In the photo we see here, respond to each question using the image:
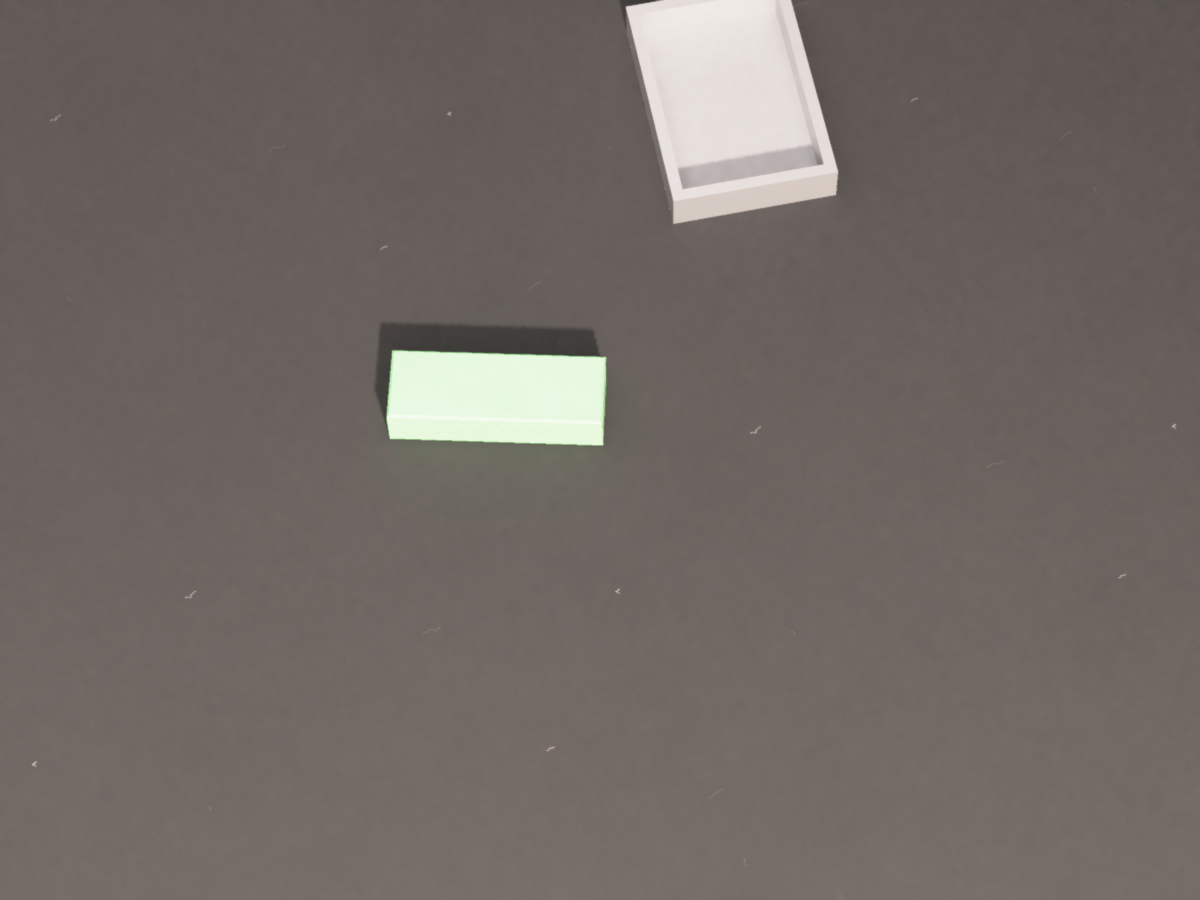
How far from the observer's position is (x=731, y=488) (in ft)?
3.820

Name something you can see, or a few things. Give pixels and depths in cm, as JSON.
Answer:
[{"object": "block", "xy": [497, 397], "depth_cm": 116.2}]

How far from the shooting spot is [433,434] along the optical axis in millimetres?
1171

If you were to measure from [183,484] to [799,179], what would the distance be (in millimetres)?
265

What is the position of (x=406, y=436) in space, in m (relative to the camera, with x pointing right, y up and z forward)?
(-0.073, 0.005, 1.173)

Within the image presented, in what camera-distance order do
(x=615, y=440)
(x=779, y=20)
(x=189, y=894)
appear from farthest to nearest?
(x=779, y=20) > (x=615, y=440) > (x=189, y=894)

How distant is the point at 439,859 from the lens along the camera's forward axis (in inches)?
43.28

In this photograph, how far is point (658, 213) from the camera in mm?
1220

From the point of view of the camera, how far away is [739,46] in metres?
1.251

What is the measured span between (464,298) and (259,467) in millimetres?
105

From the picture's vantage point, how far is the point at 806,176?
3.958 ft

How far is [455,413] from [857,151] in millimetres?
201

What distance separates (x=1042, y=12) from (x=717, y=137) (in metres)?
0.146

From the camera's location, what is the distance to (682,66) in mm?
1247

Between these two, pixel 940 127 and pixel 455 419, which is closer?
pixel 455 419

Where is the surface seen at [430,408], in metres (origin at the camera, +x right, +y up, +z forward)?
(-0.063, 0.015, 1.161)

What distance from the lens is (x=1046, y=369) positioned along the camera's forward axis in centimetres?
118.5

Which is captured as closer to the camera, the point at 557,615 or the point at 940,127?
the point at 557,615
